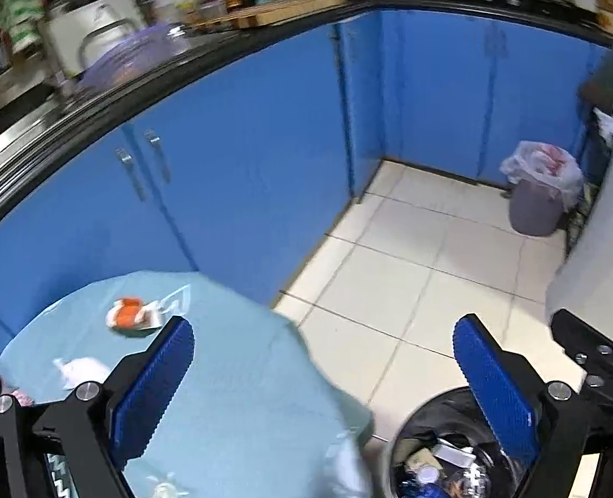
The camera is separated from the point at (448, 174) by 147cm.
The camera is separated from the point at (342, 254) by 123cm.
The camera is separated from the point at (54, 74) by 62cm.
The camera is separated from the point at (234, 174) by 76cm.
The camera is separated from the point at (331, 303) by 109cm.
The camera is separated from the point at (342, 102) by 107cm.
